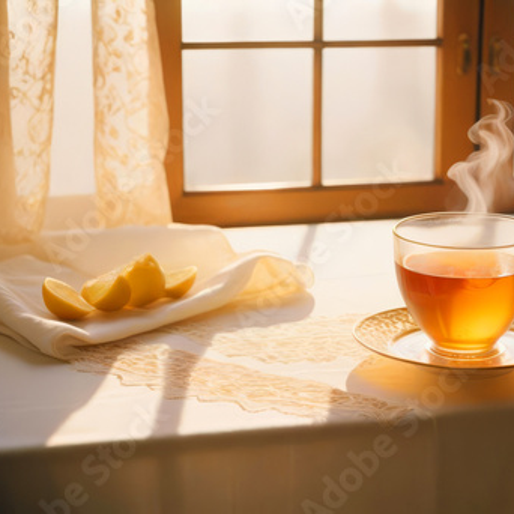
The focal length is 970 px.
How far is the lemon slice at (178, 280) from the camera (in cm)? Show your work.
Edge pixels: (164, 275), (196, 275)
Real size ≈ 4.0 cm
Size in pixels = 196 − 164 = 32 px
Distance = focal length × real size / size in pixels = 970 × 4.0 / 32 = 121.2 cm
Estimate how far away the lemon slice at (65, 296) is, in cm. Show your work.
Edge pixels: (44, 278), (85, 318)
Real size ≈ 6.4 cm
Size in pixels = √((85 − 44)² + (318 − 278)²) = 57 px
Distance = focal length × real size / size in pixels = 970 × 6.4 / 57 = 108.9 cm
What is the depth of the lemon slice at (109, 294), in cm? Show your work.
Edge pixels: (80, 292), (131, 292)
Real size ≈ 5.9 cm
Size in pixels = 131 − 80 = 51 px
Distance = focal length × real size / size in pixels = 970 × 5.9 / 51 = 112.2 cm
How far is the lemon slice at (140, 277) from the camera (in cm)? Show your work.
Edge pixels: (139, 256), (149, 304)
Real size ≈ 5.8 cm
Size in pixels = √((149 − 139)² + (304 − 256)²) = 49 px
Distance = focal length × real size / size in pixels = 970 × 5.8 / 49 = 114.8 cm
